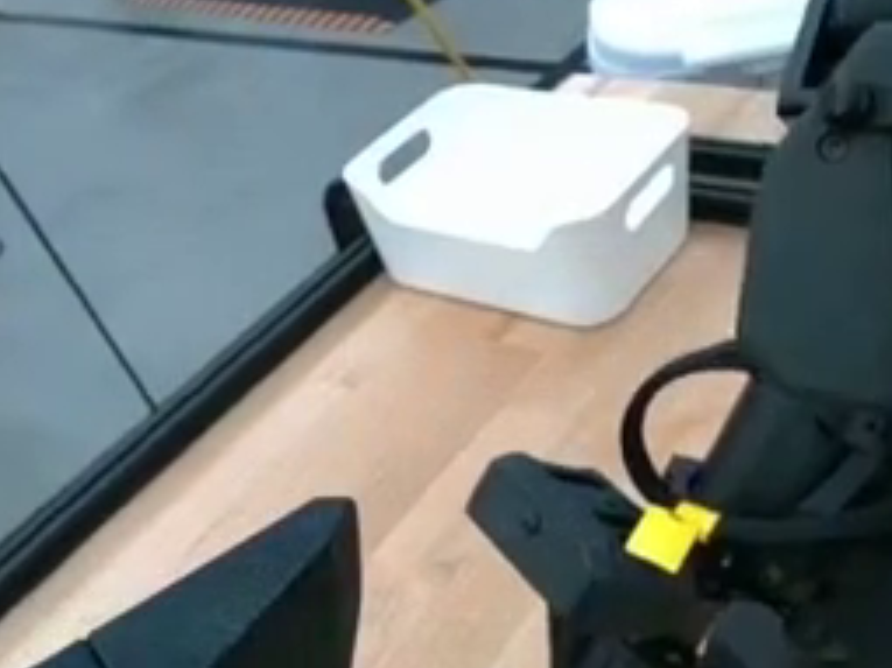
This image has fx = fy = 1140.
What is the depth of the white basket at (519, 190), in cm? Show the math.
Real size ≈ 21.6 cm
Edge pixels: (350, 186), (687, 221)
Apparent size = √((687 − 350)² + (221 − 186)²) = 339 px
Distance from the camera = focal length × real size / apparent size = 1140 × 21.6 / 339 = 72.6 cm
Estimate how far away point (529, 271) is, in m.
0.669
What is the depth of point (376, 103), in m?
3.019
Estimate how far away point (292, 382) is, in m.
0.693
